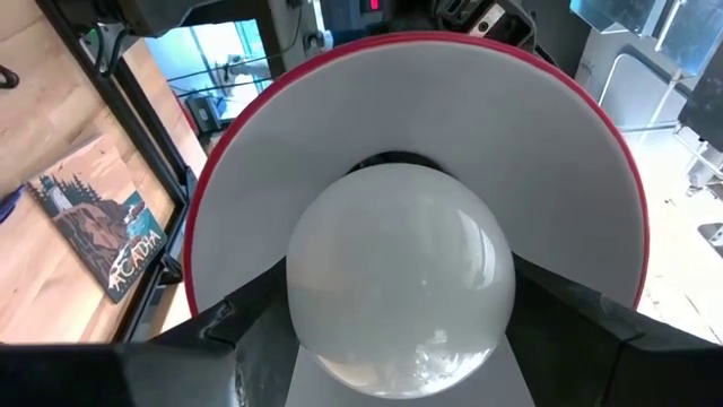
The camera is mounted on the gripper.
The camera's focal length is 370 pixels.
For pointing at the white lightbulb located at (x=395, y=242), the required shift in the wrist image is up.
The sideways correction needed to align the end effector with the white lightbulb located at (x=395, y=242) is 5 millimetres left.
